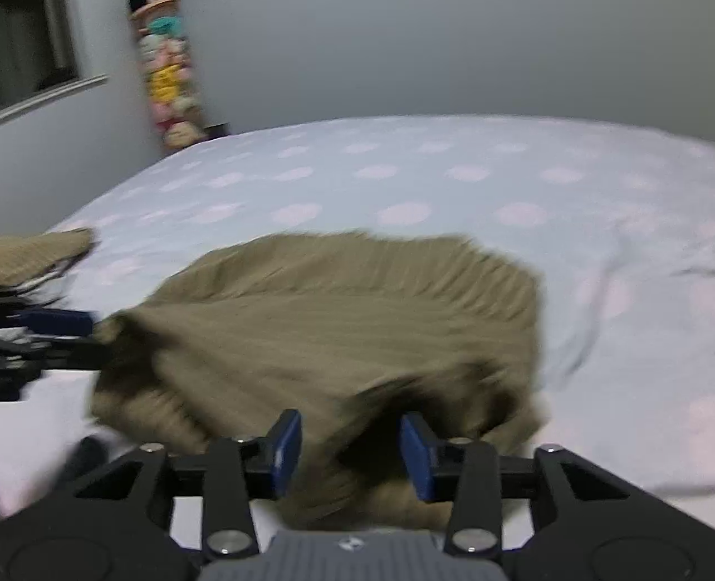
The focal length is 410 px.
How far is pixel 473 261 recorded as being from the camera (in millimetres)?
321

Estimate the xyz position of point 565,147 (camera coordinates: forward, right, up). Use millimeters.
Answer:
(687, 393, 279)

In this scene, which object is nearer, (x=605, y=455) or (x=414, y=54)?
(x=605, y=455)

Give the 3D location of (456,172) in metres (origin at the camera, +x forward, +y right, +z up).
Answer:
(0.607, 0.151, 0.183)

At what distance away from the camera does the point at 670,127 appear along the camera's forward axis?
51.69 inches

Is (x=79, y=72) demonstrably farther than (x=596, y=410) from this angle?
Yes

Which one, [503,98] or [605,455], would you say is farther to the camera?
[503,98]

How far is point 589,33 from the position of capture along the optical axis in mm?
1261

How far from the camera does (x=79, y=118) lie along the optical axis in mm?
1469

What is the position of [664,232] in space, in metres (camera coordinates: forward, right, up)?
(0.378, 0.352, 0.074)

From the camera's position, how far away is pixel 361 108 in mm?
1774

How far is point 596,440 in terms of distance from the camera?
0.199m

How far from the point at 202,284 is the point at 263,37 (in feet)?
6.124

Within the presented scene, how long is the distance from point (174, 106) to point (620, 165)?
2.033 m

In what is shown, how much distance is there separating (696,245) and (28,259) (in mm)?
888

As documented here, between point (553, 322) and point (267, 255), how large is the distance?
253 mm

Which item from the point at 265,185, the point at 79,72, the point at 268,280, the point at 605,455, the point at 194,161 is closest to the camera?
the point at 605,455

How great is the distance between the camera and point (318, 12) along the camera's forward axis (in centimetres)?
157.9

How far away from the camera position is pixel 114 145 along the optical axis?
1688mm

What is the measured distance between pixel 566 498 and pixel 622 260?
1.205 ft

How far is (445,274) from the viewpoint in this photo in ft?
1.025

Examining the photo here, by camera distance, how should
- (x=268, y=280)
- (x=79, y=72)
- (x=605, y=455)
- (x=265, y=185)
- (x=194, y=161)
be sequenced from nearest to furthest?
(x=605, y=455) < (x=268, y=280) < (x=265, y=185) < (x=194, y=161) < (x=79, y=72)

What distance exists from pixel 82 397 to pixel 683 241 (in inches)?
24.57
